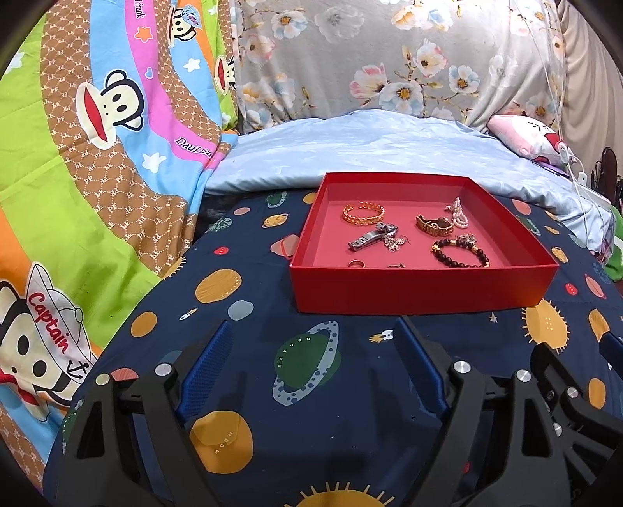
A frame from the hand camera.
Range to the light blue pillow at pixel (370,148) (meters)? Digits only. 0.542
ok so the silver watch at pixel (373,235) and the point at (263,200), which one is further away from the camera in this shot point at (263,200)
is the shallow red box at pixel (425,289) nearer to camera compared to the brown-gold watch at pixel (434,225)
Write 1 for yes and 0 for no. 1
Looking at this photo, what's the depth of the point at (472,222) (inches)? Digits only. 11.5
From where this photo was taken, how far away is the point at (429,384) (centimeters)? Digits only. 6.4
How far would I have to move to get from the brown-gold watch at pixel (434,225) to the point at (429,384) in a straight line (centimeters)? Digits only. 25.5
